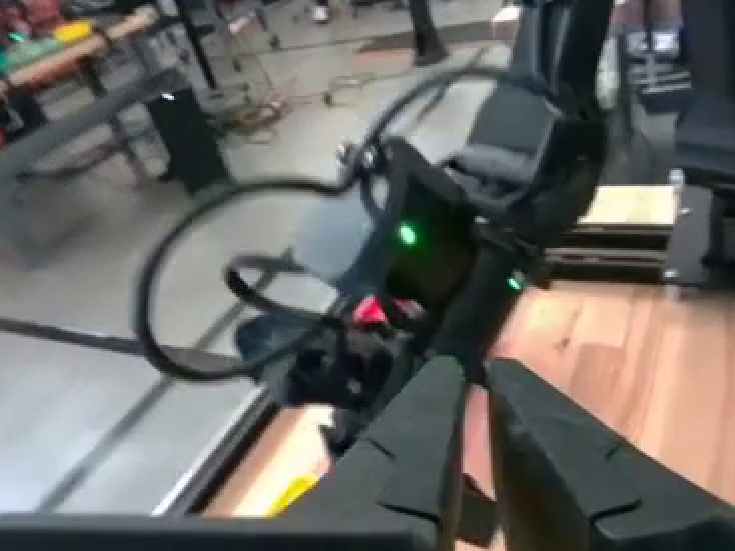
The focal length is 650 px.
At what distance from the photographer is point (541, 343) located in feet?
1.864

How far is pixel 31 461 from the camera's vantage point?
2089 mm

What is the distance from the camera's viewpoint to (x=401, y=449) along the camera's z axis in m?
0.072

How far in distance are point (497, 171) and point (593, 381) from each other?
0.817ft

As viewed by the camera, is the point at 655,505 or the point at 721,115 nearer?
the point at 655,505

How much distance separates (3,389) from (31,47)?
5.454 ft

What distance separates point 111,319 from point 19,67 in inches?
49.56

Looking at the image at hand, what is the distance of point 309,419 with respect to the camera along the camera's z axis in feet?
1.899

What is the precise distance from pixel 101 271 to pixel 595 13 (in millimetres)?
3082

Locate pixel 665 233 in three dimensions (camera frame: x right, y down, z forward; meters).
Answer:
(0.295, -0.042, 0.617)

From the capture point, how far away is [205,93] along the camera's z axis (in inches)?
189.30

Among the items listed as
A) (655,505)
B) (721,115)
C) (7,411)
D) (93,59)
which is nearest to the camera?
(655,505)

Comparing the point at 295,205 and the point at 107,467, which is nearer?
the point at 107,467

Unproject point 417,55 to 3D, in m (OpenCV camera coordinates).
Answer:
(0.359, -1.544, 4.535)

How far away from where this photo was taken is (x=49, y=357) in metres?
2.590

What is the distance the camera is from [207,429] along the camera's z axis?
195.9 cm

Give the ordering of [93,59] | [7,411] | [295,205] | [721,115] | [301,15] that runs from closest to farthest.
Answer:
[721,115]
[7,411]
[295,205]
[93,59]
[301,15]

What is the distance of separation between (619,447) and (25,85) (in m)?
3.645

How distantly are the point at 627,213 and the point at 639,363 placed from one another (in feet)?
0.781

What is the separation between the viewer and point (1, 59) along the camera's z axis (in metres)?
3.103

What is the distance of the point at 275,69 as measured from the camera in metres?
5.159

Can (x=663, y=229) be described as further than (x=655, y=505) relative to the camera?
Yes

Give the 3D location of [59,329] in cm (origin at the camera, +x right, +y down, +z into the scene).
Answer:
(-124.9, 22.1, 274.6)
